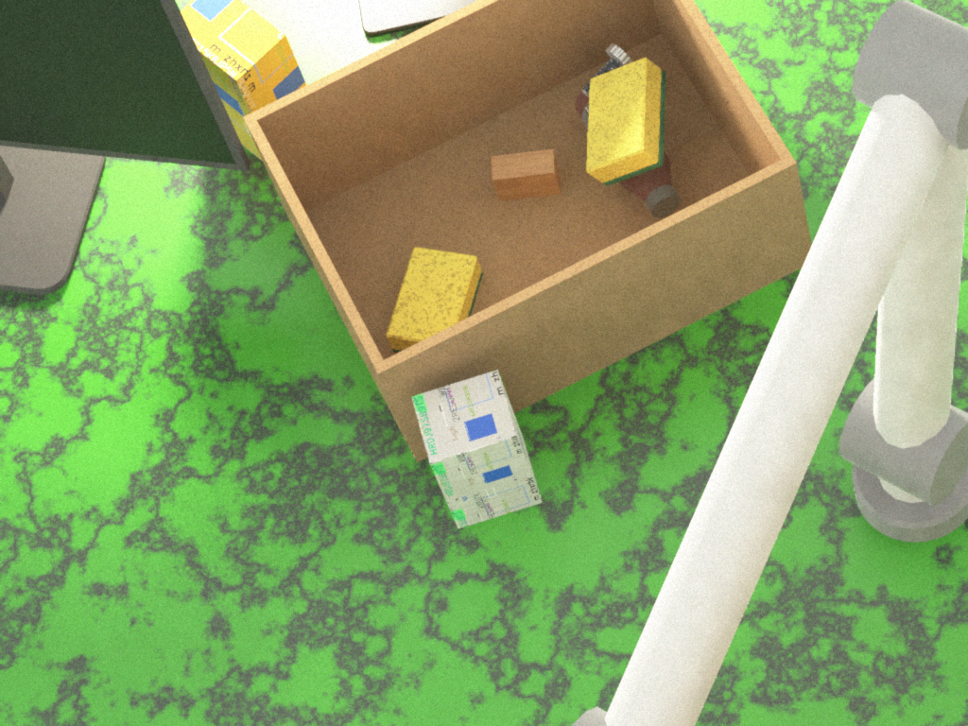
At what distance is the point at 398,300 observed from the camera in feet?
9.87

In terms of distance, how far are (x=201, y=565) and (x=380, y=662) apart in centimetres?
19.4

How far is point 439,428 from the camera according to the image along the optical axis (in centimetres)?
283.0

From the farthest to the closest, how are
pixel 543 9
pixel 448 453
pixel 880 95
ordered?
1. pixel 543 9
2. pixel 448 453
3. pixel 880 95

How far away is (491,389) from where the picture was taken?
2838 mm

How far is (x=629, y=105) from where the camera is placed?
2.98 metres

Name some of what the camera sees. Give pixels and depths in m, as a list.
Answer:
- block [526,175]: 3.040 m
- box [476,449]: 2.815 m

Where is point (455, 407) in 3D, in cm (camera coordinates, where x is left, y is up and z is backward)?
(2.5, -3.8, -283.6)

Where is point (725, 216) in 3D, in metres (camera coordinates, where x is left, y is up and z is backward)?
(-0.208, 0.126, -2.862)

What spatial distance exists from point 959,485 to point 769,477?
1.538 ft

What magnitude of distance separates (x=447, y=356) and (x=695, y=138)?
14.83 inches

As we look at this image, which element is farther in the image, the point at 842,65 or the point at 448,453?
the point at 842,65

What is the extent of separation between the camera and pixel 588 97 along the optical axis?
305.8 centimetres

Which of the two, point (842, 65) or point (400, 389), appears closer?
point (400, 389)

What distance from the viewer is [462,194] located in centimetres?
308.8

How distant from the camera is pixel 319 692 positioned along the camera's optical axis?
9.445ft

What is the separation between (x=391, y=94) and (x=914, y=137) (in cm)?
73.9

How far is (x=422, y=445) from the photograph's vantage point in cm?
294.8
